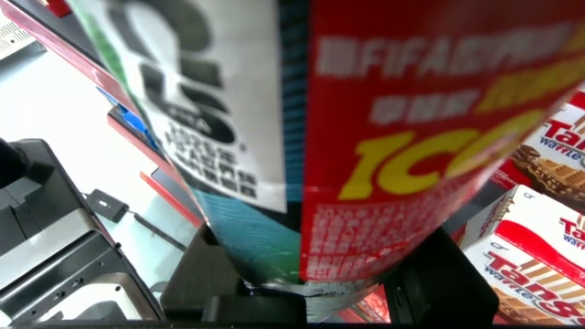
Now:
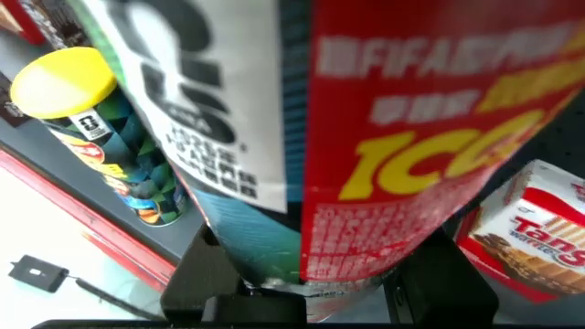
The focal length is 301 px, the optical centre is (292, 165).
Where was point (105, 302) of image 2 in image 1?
[157, 237]
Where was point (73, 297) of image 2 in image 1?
[131, 228]
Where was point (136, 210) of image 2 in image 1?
hidden
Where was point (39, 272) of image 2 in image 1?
[106, 204]
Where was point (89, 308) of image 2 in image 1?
[143, 240]
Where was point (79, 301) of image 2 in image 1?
[135, 232]
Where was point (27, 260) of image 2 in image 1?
[97, 193]
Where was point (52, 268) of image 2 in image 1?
[116, 202]
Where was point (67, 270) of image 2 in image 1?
[127, 206]
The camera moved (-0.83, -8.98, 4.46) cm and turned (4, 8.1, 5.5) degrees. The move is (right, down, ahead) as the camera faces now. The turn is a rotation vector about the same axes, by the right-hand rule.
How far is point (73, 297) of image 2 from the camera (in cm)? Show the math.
Match in image 1: (131, 228)
Lens distortion: small
With the camera's turn undone = (131, 228) rotated by (-4, -8.1, -5.5) degrees = (76, 276)
Parallax in y = 276 − 297 = -21 px
Pixels from centre = 276 − 165 = 111 px
Depth = (focal length × move down − pixels from centre × move ahead) / parallax = (301 × (-8.98) − 111 × 4.46) / (-21) = (-2702.98 − 495.06) / (-21) = -3198.04 / (-21) = 152.3 cm
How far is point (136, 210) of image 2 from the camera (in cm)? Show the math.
Match in image 1: hidden, so can't triangulate
Estimated depth ≈ 33.8 cm
